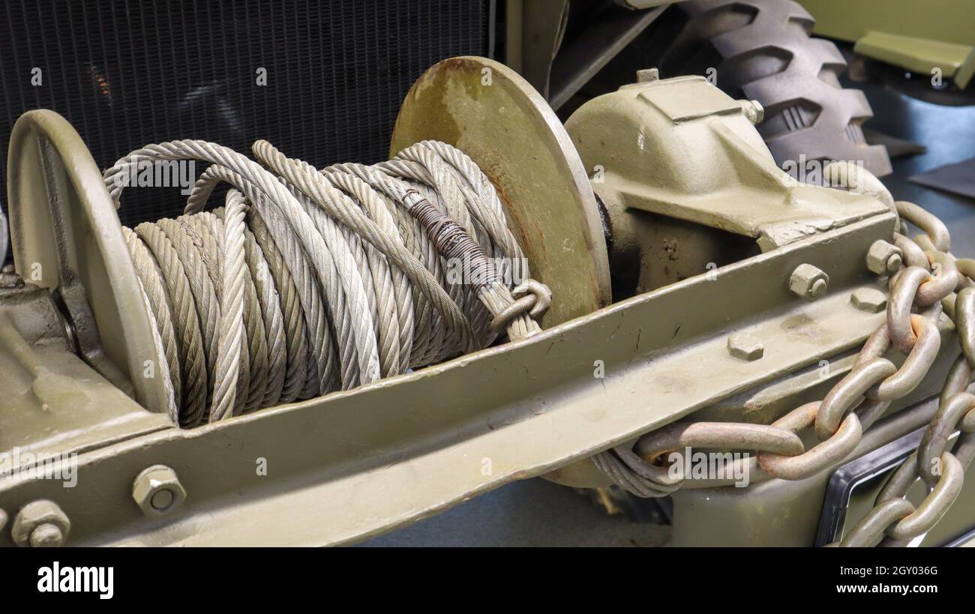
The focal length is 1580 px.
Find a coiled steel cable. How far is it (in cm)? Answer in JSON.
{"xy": [322, 273], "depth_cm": 89.3}
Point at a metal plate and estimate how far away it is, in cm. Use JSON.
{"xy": [80, 250], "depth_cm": 85.8}
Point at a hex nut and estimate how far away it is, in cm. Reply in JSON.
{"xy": [40, 525], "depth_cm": 72.4}
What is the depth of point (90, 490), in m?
0.738
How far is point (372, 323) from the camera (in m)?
0.884
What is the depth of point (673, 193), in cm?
99.9
